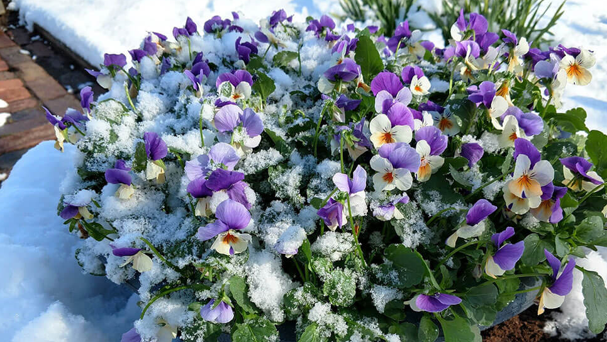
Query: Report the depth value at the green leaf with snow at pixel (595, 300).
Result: Roughly 40.0 cm
